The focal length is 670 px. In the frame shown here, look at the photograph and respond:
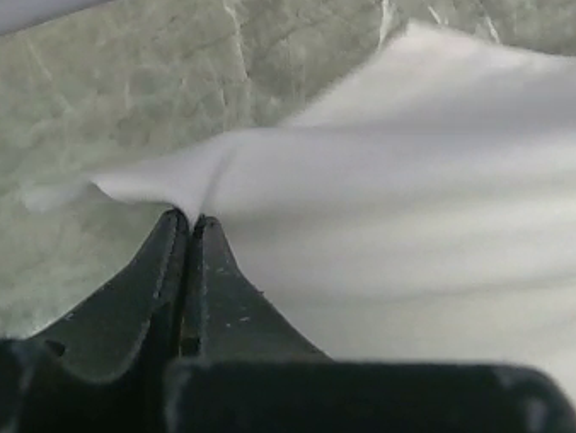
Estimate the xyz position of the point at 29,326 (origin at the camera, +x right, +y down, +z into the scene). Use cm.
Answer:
(-9.8, 4.2, 24.9)

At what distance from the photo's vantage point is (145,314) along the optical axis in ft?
0.293

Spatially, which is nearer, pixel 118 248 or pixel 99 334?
pixel 99 334

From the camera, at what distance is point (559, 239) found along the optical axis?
9.87 inches

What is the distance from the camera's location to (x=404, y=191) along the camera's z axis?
0.234m

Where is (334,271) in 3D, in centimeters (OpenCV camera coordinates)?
(1.6, 1.9, 23.6)

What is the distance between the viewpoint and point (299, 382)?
0.034 metres

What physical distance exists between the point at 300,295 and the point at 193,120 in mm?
84

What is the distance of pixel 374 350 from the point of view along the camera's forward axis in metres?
0.239

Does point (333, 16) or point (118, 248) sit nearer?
point (118, 248)

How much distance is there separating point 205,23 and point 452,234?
0.420 feet

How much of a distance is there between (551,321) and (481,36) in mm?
119

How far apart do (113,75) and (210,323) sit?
0.646ft

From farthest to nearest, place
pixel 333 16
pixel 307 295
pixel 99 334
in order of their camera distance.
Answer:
pixel 333 16 > pixel 307 295 > pixel 99 334

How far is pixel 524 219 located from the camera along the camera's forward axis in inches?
9.67

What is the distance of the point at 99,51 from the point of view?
261 millimetres

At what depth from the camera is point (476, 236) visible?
9.59 inches

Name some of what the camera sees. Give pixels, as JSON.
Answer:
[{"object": "cloth", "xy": [190, 220]}]
